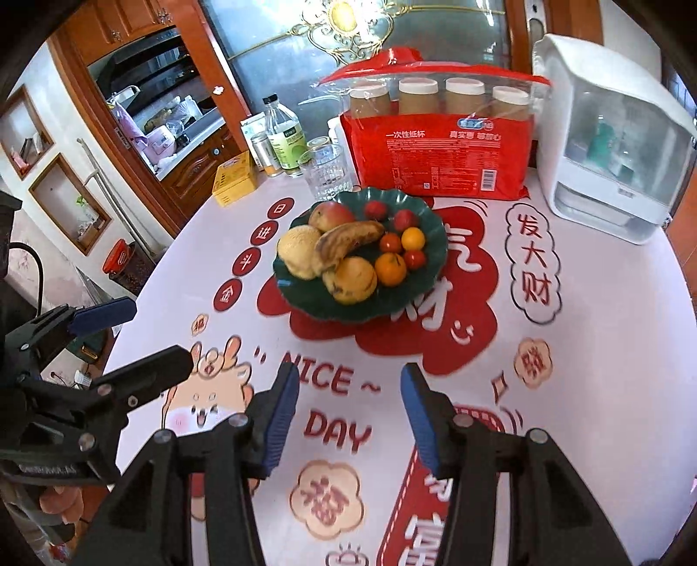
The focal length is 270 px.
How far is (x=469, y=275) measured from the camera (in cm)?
31.1

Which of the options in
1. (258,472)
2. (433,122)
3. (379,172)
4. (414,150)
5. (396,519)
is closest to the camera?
(258,472)

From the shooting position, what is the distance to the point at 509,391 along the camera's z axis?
229 millimetres

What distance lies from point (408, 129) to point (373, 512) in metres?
0.452

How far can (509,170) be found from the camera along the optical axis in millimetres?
310

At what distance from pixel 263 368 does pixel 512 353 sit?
0.293 m

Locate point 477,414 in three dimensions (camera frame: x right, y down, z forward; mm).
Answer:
(128, 115, 226)

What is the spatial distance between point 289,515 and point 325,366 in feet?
0.592

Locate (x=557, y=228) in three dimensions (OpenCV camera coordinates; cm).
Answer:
(32.5, -11.1, 31.0)

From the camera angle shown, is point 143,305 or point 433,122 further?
point 143,305

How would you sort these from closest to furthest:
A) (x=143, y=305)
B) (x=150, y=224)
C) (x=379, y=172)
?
1. (x=379, y=172)
2. (x=143, y=305)
3. (x=150, y=224)

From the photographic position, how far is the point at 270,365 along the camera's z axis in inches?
12.29

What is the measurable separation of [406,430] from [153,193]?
1.363 meters

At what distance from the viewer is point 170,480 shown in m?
0.047

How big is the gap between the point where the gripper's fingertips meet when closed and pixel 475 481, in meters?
0.086

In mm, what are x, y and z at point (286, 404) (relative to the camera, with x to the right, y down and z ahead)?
(-25, 41, 97)

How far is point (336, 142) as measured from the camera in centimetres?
47.5

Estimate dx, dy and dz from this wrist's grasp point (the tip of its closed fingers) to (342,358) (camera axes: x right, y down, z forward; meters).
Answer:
(-0.009, 0.030, 0.166)

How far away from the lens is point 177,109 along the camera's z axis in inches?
40.71

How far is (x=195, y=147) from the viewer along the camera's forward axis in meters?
1.135

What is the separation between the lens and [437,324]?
0.950 ft

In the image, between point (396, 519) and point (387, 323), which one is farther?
point (387, 323)

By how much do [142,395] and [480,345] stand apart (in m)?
0.292

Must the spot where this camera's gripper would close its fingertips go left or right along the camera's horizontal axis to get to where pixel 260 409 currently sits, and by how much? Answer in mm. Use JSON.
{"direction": "left", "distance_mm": 33}

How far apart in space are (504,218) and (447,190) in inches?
3.96

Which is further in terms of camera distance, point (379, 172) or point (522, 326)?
point (379, 172)

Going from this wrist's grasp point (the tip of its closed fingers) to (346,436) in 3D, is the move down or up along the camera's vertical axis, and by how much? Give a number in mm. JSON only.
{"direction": "down", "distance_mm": 104}
